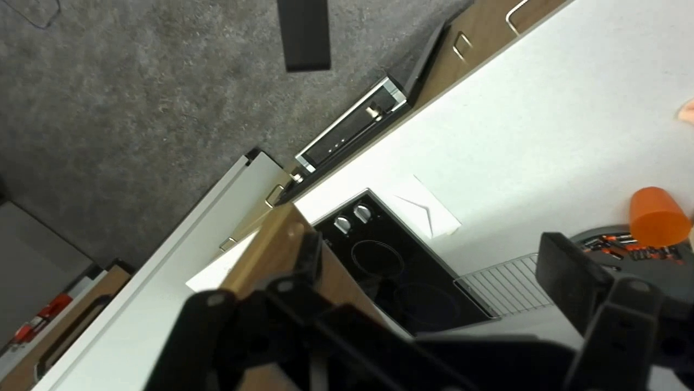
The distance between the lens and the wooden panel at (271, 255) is 23.3 centimeters.
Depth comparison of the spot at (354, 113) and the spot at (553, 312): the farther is the spot at (354, 113).
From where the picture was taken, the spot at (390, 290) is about 115.2 centimeters away.
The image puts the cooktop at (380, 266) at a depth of 109.8 centimeters.
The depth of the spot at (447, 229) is 92.4 centimeters.
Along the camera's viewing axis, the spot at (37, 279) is 404.0 centimeters out.
